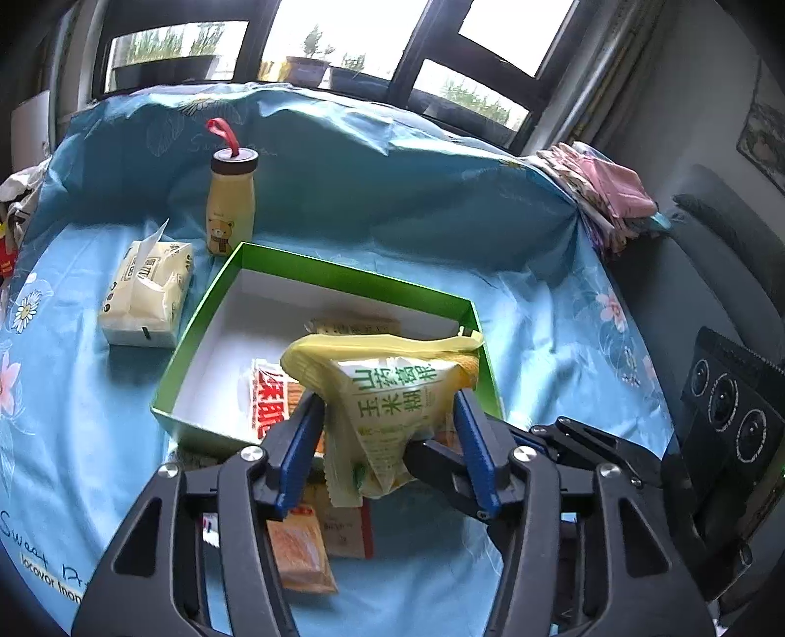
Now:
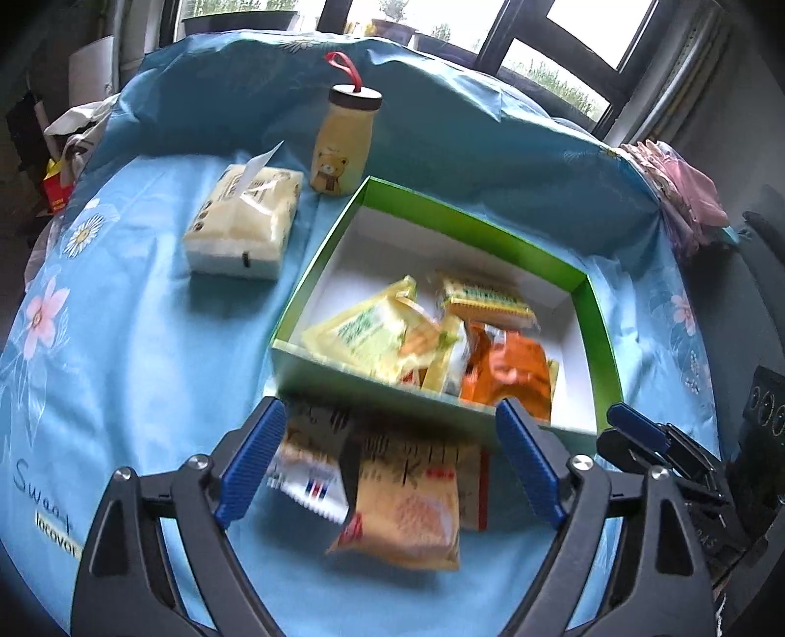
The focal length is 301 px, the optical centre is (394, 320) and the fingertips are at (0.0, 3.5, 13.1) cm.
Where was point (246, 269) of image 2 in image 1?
[148, 340]
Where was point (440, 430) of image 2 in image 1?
[299, 472]
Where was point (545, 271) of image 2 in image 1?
[424, 305]
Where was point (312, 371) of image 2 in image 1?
[191, 429]
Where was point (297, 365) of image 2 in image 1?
[180, 425]
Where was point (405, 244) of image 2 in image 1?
[287, 298]
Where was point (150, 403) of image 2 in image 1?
[88, 459]
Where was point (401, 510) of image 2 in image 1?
[273, 541]
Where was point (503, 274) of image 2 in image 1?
[381, 313]
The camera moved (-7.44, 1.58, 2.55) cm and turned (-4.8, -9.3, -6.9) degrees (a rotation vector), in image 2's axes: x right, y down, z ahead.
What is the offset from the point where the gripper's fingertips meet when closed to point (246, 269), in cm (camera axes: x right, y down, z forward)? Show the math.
Same point in image 1: (148, 340)
Lens distortion: too large to triangulate
Depth ≈ 23.0 cm
Right of the camera ≈ -12.5 cm
Down from the camera ≈ -4.3 cm
Offset = (right, down, depth) − fingertips = (-12.5, -4.3, 23.0) − (0.0, 3.5, 13.1) = (-12.5, -7.8, 9.9) cm
Between the fingers? no
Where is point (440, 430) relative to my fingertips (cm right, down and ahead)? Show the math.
Same point in image 1: (299, 472)
Lens distortion: too large to triangulate
Depth ≈ 17.7 cm
Right of the camera ≈ 2.9 cm
Down from the camera ≈ 6.8 cm
Offset = (right, down, depth) − fingertips = (2.9, 6.8, 17.7) − (0.0, 3.5, 13.1) = (2.9, 3.3, 4.6) cm
Between the fingers? no
